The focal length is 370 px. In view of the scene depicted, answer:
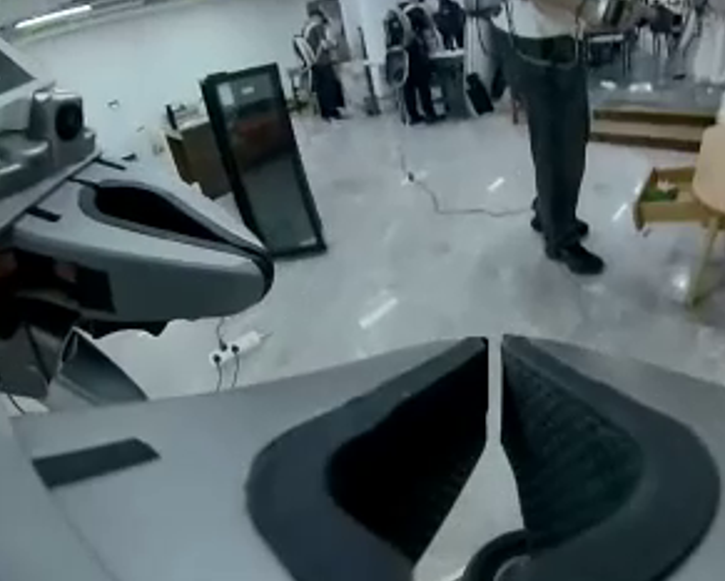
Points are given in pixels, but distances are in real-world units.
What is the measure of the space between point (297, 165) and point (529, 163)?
1684mm

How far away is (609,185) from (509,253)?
0.91 metres

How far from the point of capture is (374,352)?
157.1cm

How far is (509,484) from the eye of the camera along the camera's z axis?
3.267ft

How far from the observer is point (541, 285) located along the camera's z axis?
152.2 centimetres

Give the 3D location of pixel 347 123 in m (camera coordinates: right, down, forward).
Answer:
(-0.306, -2.273, 5.055)

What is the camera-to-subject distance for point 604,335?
47.69 inches

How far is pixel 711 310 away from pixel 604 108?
7.854 ft

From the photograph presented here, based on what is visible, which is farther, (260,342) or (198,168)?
(198,168)

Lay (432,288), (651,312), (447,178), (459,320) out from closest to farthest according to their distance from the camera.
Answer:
(651,312) < (459,320) < (432,288) < (447,178)

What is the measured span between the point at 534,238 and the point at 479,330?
0.67m

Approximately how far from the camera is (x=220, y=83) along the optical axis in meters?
1.78

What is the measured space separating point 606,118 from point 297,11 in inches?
224.35

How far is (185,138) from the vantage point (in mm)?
2755

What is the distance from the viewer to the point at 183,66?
570.6cm

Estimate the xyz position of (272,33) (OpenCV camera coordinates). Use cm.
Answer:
(-184.7, -419.9, 573.7)

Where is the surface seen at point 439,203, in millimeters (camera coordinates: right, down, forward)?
(488, -555, 2409)

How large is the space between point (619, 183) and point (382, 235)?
1.54 metres

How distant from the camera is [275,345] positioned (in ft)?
5.83

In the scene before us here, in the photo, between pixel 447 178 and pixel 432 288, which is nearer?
pixel 432 288

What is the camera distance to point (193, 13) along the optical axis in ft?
17.29

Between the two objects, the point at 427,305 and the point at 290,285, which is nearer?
the point at 427,305

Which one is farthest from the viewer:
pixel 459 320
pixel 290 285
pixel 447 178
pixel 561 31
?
pixel 447 178
